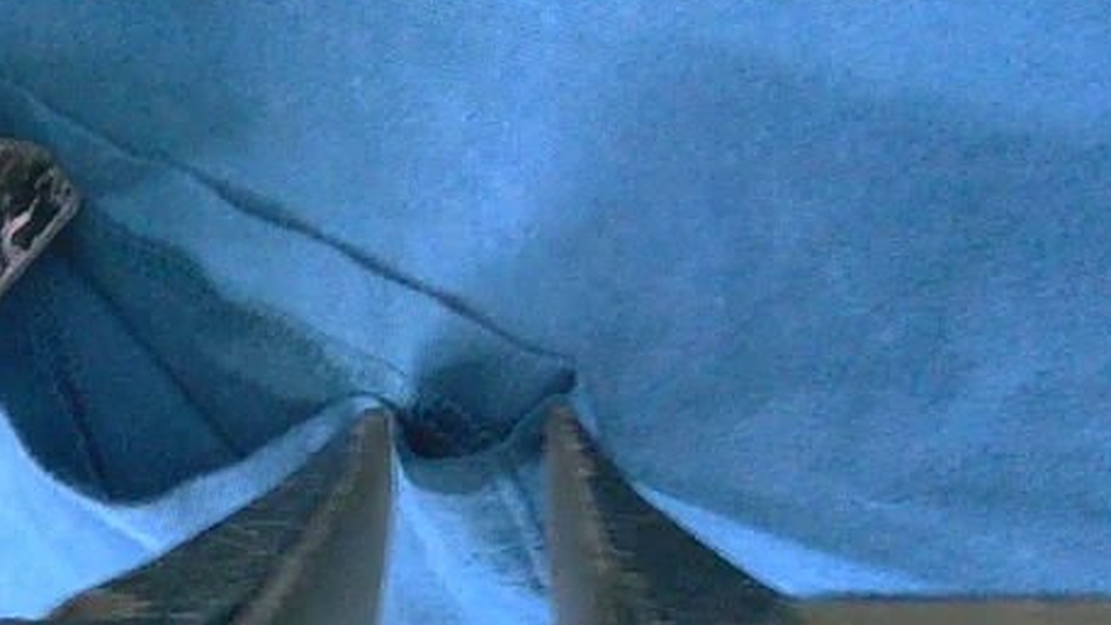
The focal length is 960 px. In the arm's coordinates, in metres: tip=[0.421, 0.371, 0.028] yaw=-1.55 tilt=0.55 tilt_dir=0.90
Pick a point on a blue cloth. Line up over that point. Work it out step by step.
Blue cloth: pixel (776, 98)
Spot straight below the gripper: (474, 420)
Gap right in the image ≈ 0.039 m
Gap up in the image ≈ 0.057 m
Image right, in the arm's axes = (cos(yaw), sin(yaw)) = (cos(-1.55), sin(-1.55)) = (0.021, -1.000)
Image up, in the arm's axes = (-sin(yaw), cos(yaw)) = (1.000, 0.021)
Move = gap right × image right + gap up × image up = 0.039 × (0.021, -1.000) + 0.057 × (1.000, 0.021) = (0.058, -0.038) m
Goal = tip + move = (0.421, 0.371) + (0.058, -0.038) = (0.479, 0.333) m
Length of the move = √(0.058² + (-0.038)²) = 0.069 m
Lined up to begin with (within 0.02 m)? 0.069 ≥ 0.02, so no
